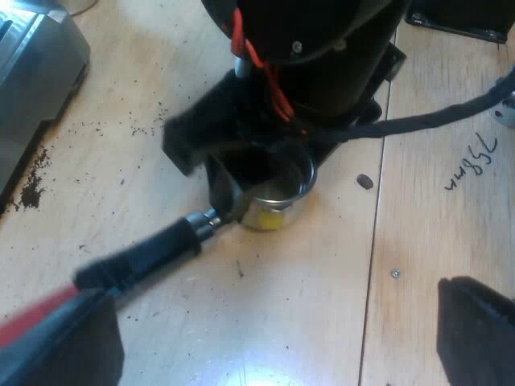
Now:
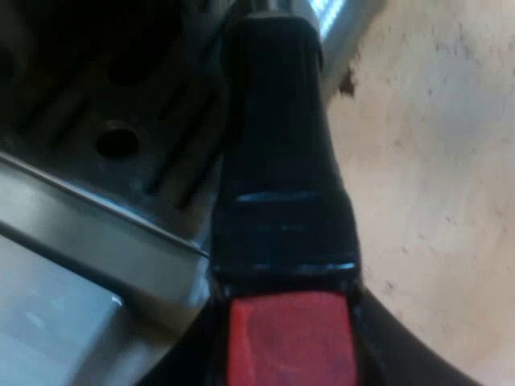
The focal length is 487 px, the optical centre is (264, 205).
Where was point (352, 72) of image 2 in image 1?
[37, 179]
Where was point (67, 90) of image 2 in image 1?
out of view
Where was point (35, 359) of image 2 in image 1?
out of view
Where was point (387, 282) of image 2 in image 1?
out of view
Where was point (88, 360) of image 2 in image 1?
out of view
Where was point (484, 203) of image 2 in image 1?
[169, 290]
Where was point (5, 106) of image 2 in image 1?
out of view
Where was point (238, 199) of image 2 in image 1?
moved
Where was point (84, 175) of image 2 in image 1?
out of view
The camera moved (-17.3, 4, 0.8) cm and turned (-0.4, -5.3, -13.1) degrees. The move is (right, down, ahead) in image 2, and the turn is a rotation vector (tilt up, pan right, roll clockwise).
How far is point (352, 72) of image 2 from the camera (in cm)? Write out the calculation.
Match in image 1: (37, 179)
Lens distortion: small
Without the rotation = (37, 179) rotated by (0.4, 5.3, 13.1) degrees = (101, 133)
Parallax in x = 101 − 352 = -251 px
Pixels from centre = 101 − 264 = -163 px
Depth = (focal length × move right − pixels from centre × move ahead) ÷ parallax = (487 × (-17.3) − (-163) × 0.8) ÷ (-251) = (-8425.1 − (-130.4)) ÷ (-251) = -8294.7 ÷ (-251) = 33.0 cm
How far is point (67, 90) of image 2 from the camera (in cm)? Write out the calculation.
Match in image 1: out of view, so can't triangulate
Depth by eye ≈ 22.8 cm
